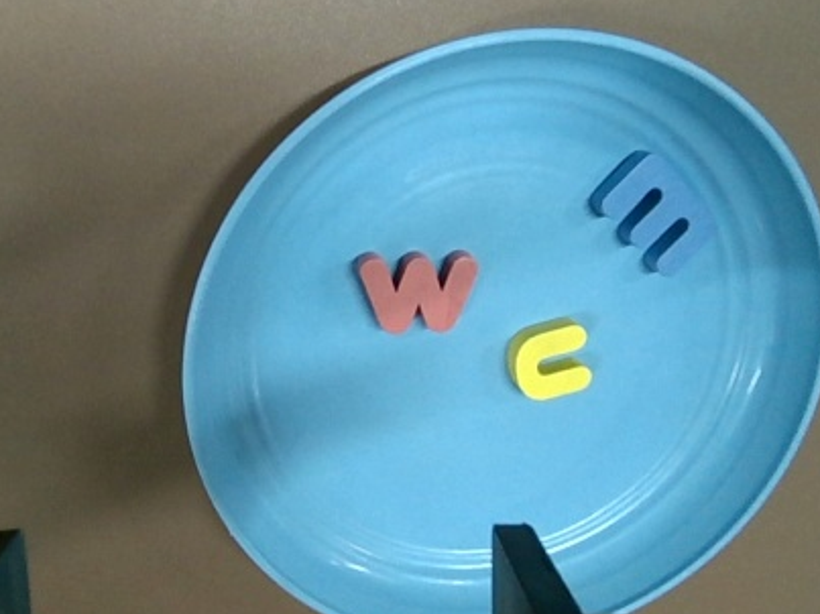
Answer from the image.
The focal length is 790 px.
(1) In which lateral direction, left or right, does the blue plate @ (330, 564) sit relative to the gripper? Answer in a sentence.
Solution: It's right for the blue plate @ (330, 564).
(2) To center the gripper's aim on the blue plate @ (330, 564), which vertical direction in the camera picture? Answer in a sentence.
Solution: Move down in the image.
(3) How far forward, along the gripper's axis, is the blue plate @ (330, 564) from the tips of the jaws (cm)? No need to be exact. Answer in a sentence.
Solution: That'd be 8 centimeters.
